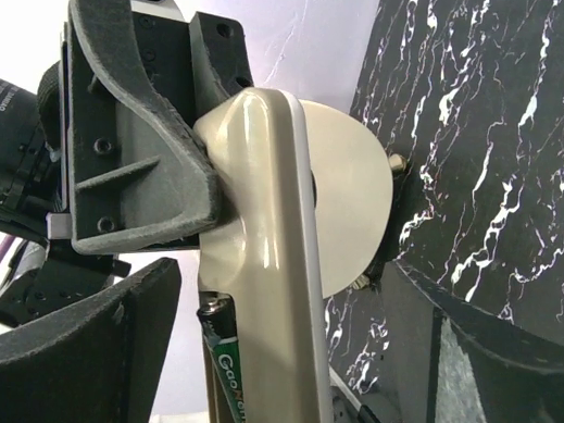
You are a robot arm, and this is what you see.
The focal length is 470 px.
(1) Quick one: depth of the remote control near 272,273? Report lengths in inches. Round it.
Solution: 5 in
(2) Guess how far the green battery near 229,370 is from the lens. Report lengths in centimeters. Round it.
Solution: 13 cm
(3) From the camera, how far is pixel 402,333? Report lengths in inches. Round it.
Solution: 5 in
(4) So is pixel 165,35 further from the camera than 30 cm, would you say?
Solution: No
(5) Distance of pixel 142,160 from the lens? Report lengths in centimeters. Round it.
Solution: 16 cm
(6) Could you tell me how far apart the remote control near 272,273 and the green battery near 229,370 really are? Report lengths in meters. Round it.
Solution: 0.03 m
